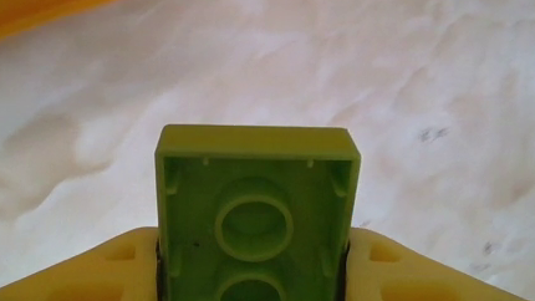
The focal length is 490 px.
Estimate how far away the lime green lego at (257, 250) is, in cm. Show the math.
Physical size ≈ 3.0 cm
Edge pixels: (159, 250), (345, 250)
Size in pixels = 345 - 159 = 186 px
Depth = focal length × physical size / size in pixels = 490 × 3.0 / 186 = 7.9 cm
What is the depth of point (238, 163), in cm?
7.8
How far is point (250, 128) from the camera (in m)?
0.08
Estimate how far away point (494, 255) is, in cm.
23.8
